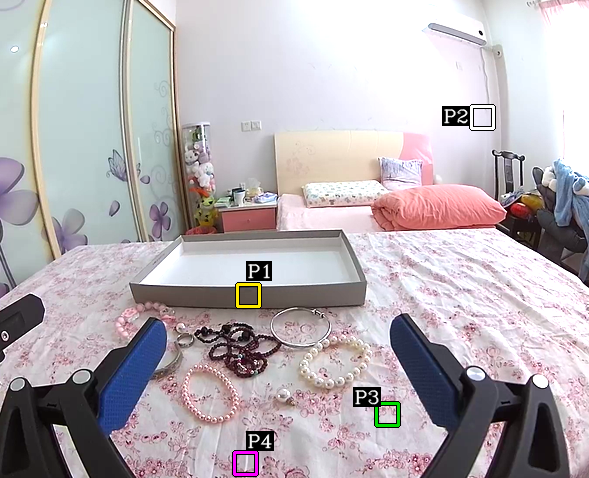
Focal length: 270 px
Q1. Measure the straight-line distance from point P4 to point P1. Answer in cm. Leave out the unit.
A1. 20.7

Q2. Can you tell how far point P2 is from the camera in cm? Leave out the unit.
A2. 222.5

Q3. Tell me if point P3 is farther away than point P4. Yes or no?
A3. yes

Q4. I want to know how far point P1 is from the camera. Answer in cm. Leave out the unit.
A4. 32.5

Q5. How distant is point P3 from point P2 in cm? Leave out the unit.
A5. 324.5

